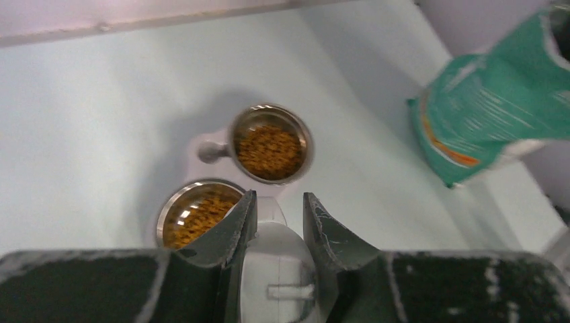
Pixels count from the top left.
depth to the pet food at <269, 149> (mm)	455
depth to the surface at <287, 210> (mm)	464
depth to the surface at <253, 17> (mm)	586
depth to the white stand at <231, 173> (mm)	400
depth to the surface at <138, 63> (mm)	468
